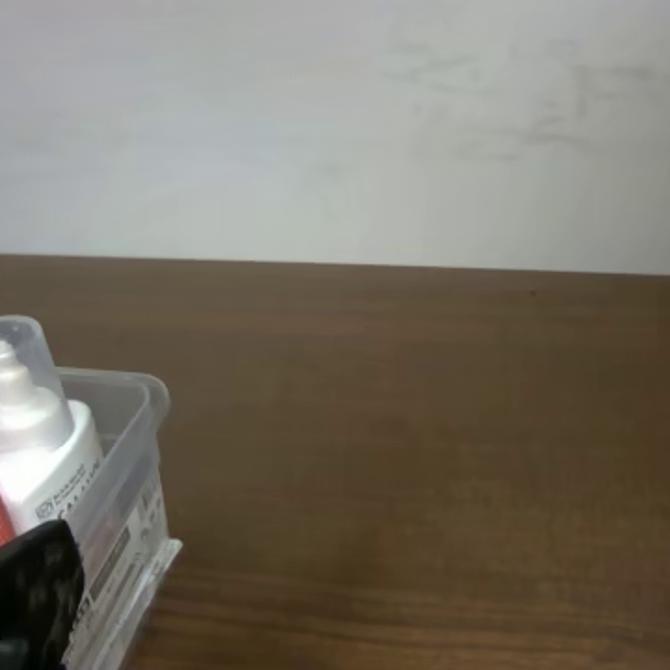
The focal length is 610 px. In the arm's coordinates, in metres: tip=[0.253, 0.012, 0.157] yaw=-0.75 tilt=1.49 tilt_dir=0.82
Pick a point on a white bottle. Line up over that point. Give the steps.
White bottle: pixel (41, 447)
Spot straight below the gripper: below the image
Offset right in the image ≈ -0.118 m
Offset up in the image ≈ 0.100 m
Image right, in the arm's axes = (cos(yaw), sin(yaw)) = (cos(-0.75), sin(-0.75)) = (0.732, -0.682)
Image up, in the arm's axes = (-sin(yaw), cos(yaw)) = (0.682, 0.732)
Move = offset right × image right + offset up × image up = -0.118 × (0.732, -0.682) + 0.100 × (0.682, 0.732) = (-0.018, 0.154) m
Target = tip + move = (0.253, 0.012) + (-0.018, 0.154) = (0.235, 0.166) m
Length of the move = √((-0.018)² + 0.154²) = 0.155 m
Lined up before the move (within 0.02 m)? 0.155 ≥ 0.02, so no
